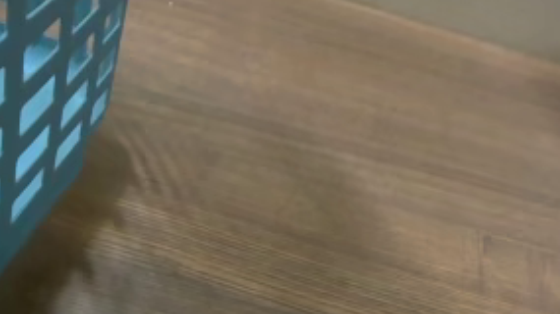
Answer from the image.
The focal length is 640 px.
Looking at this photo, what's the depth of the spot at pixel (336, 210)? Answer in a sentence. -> Seen from the camera, the spot at pixel (336, 210) lies at a depth of 14.3 in.
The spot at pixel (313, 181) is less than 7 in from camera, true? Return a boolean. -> false
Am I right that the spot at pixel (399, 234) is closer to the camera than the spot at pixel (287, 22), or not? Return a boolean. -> true
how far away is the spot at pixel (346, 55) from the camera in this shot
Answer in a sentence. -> Seen from the camera, the spot at pixel (346, 55) lies at a depth of 20.3 in.
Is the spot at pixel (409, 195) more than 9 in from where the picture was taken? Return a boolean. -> true
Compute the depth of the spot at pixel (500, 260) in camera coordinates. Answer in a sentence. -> The image puts the spot at pixel (500, 260) at a depth of 14.2 in.
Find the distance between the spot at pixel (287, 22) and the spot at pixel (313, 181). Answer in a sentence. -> Taking depth into account, the spot at pixel (287, 22) and the spot at pixel (313, 181) are 8.0 in apart.
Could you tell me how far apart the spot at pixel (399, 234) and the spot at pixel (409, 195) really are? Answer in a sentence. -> The 3D distance between the spot at pixel (399, 234) and the spot at pixel (409, 195) comes to 1.5 in.
